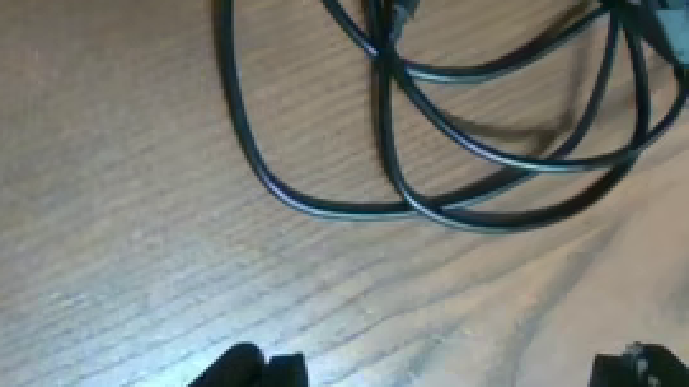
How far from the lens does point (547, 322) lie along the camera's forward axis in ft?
1.012

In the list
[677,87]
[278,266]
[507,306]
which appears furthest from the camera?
[677,87]

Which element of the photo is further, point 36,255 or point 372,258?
point 372,258

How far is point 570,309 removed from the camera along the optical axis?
12.27 inches

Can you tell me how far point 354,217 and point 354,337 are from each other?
4.0cm

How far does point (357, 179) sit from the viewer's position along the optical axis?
286 millimetres

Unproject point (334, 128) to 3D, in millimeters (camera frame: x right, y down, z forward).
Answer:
(-3, -22, 283)

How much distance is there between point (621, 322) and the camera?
31.8cm

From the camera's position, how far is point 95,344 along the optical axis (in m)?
0.263

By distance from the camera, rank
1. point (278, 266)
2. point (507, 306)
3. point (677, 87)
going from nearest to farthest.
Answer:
point (278, 266) < point (507, 306) < point (677, 87)

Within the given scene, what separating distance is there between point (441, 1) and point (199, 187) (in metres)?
0.107

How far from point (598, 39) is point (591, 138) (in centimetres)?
4.0

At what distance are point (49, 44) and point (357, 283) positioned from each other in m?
0.123

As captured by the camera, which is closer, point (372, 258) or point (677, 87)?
point (372, 258)

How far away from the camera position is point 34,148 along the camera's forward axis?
257mm

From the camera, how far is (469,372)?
0.982 feet

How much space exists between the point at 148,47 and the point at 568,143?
154 millimetres

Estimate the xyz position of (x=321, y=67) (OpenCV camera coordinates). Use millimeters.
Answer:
(-7, -43, 282)

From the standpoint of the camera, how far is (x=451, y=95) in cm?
29.6

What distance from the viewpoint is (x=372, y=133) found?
287 millimetres

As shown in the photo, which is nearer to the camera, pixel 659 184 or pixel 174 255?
pixel 174 255

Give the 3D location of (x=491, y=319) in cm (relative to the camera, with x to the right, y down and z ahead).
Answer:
(5.4, 4.5, 30.2)

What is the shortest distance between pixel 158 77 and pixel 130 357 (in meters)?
0.086
